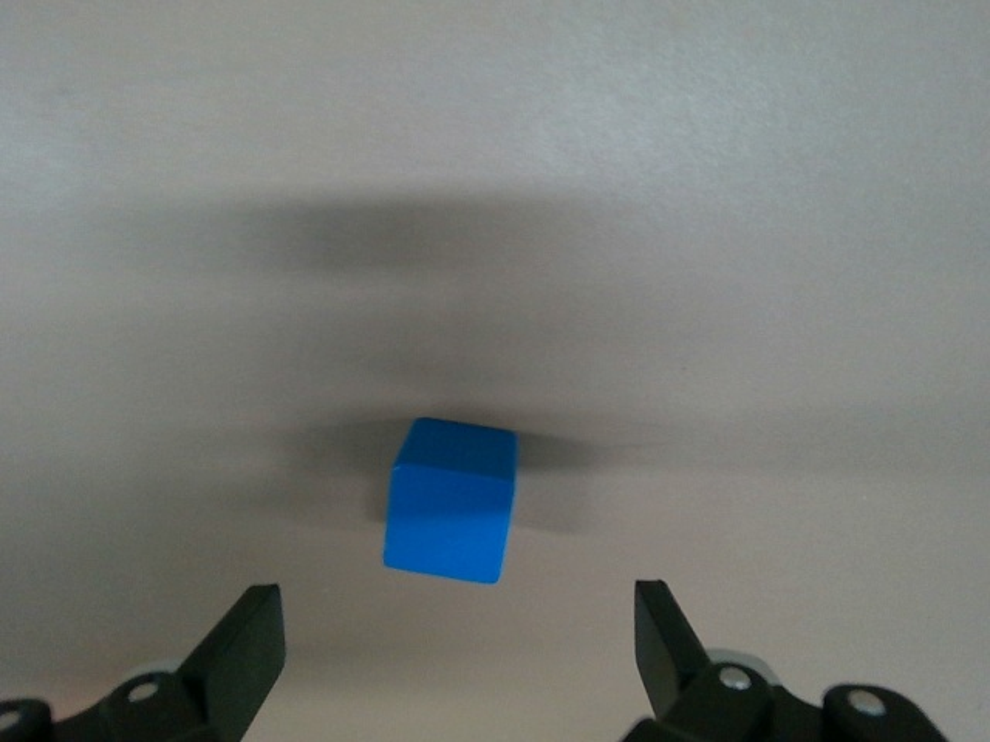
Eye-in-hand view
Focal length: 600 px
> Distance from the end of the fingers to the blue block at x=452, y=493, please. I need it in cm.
7.6 centimetres from the fingertips.
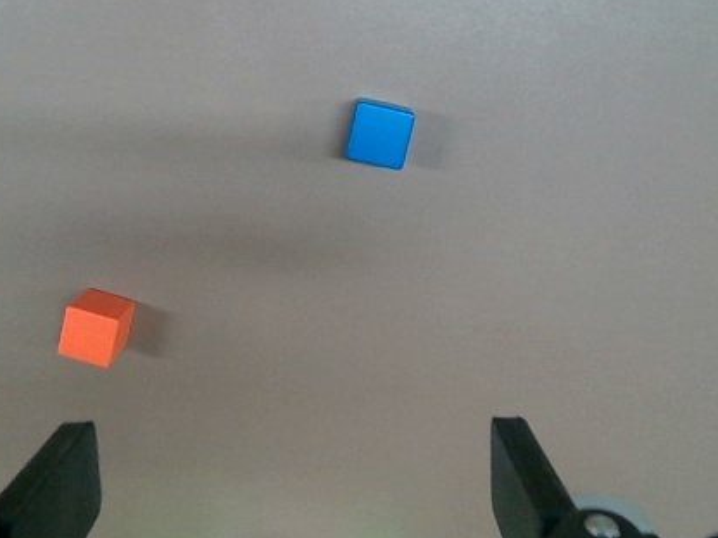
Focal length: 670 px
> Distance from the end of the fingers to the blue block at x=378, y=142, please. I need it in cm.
41.2 centimetres from the fingertips.
